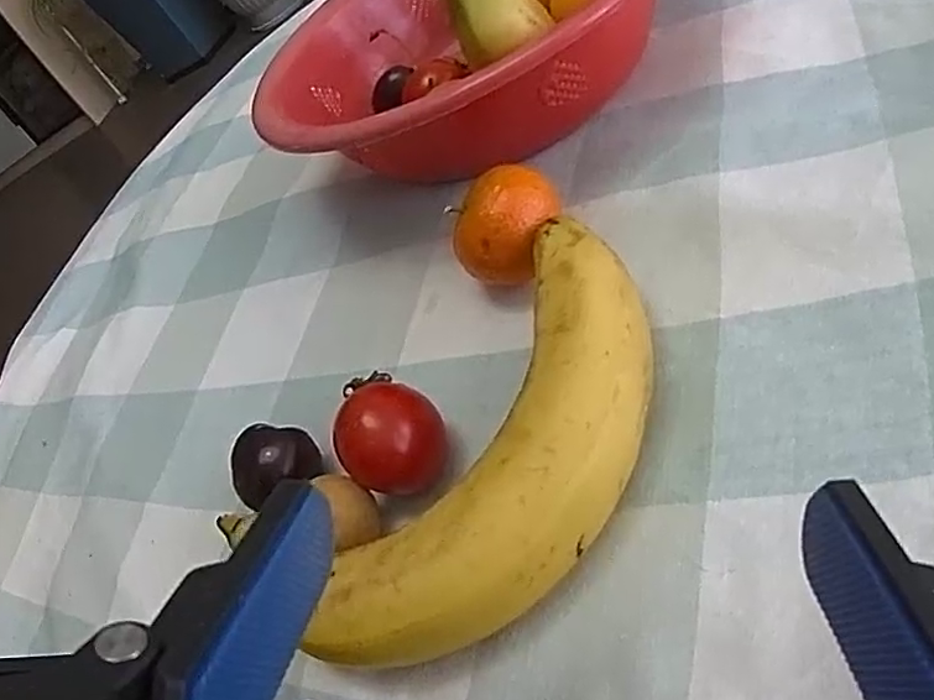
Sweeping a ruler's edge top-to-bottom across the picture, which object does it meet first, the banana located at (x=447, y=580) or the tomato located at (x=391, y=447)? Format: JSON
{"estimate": "the tomato"}
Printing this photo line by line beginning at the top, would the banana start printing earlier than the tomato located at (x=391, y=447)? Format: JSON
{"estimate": "no"}
